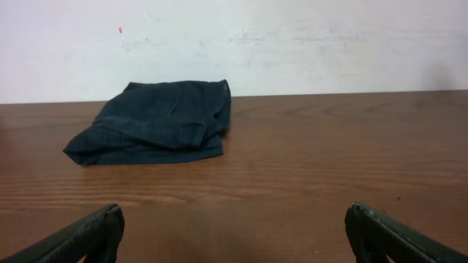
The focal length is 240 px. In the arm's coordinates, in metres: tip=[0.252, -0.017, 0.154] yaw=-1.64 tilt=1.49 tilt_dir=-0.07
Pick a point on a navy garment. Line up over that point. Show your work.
Navy garment: at (159, 125)
Spot straight below the gripper: below the picture
Offset right in the picture ≈ -0.119 m
Offset up in the picture ≈ 0.269 m
Picture right, in the arm's axes = (cos(yaw), sin(yaw)) = (cos(-1.64), sin(-1.64)) = (-0.069, -0.998)
Picture up, in the arm's axes = (-sin(yaw), cos(yaw)) = (0.998, -0.069)
Move = offset right × picture right + offset up × picture up = -0.119 × (-0.069, -0.998) + 0.269 × (0.998, -0.069) = (0.277, 0.100) m
Target = tip + move = (0.252, -0.017) + (0.277, 0.100) = (0.529, 0.083) m
Length of the move = √(0.277² + 0.100²) = 0.294 m
Lined up to begin with (within 0.02 m)? 0.294 ≥ 0.02, so no
